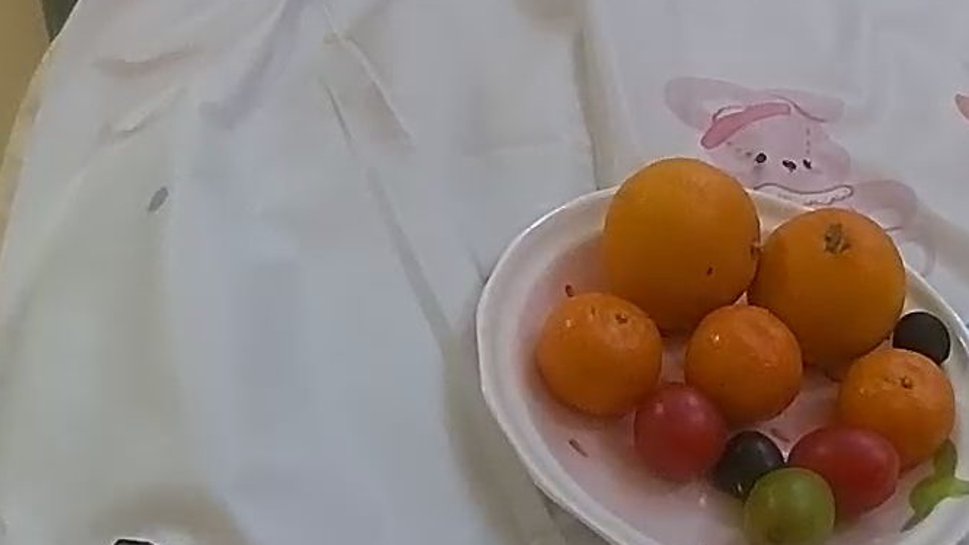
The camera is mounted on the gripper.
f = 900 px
Which way the white plate located at x=552, y=247 moves to reach the green tomato located at x=786, y=516, left or right in the image: right.
Looking at the image, the red tomato located at x=681, y=430 is positioned relative to the green tomato located at x=786, y=516 in this vertical direction: up.
In image terms, the vertical direction the white plate located at x=552, y=247 must move to reach the green tomato located at x=786, y=516 is down.
